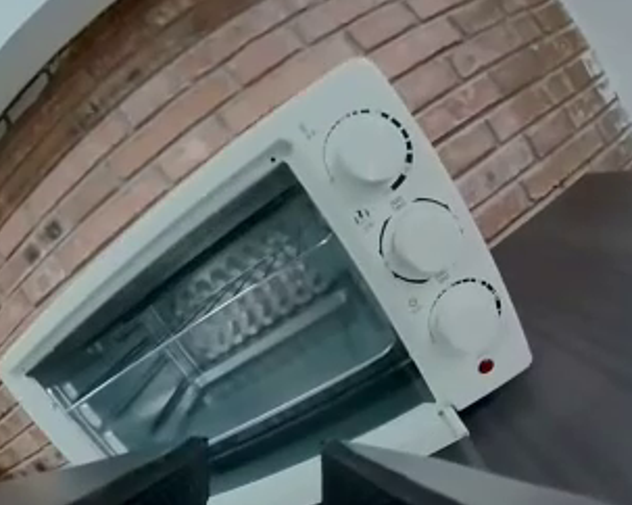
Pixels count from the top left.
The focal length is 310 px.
Please give distance of the surface at (259, 243) from the surface at (372, 261). In centimetres, please. Round it. approx. 28 centimetres
What's the camera depth reading for the baking tray at (217, 368)? In centimetres, please. Round it. approx. 47 centimetres
depth from camera for the surface at (372, 261)
In centimetres, please. Round it. approx. 20 centimetres
From the camera's point of view, is the surface at (441, 433) more than 10 centimetres away? yes
Which sits in front relative to the camera, the surface at (174, 19) or the surface at (242, 205)? the surface at (242, 205)
what is distance of the surface at (459, 92) to the camera
In centimetres, please. Round it. approx. 49 centimetres
What's the distance between the baking tray at (217, 368) and the surface at (441, 433)? In centimetres, please. Round it. approx. 37 centimetres
